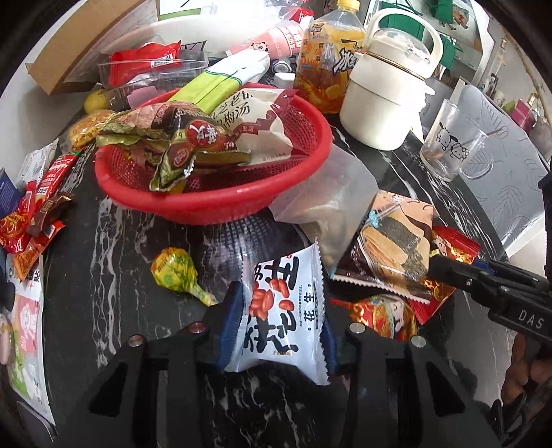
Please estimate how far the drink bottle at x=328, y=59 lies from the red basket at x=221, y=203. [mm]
Around 252 mm.
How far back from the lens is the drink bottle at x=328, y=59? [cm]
Around 19.6 cm.
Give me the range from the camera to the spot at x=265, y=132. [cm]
Around 13.4 cm.
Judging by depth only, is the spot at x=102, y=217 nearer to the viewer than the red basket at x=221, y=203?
No.
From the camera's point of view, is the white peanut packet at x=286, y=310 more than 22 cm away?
No.
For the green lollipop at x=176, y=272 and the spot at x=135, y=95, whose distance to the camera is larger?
The spot at x=135, y=95.
